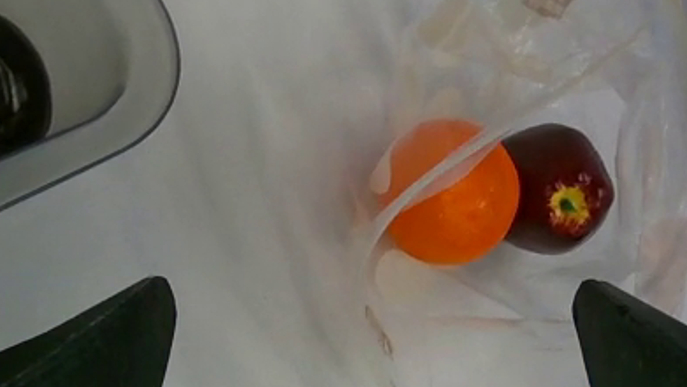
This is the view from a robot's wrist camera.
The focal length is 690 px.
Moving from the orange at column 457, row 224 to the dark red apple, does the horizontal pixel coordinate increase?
yes
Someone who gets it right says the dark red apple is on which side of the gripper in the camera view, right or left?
right
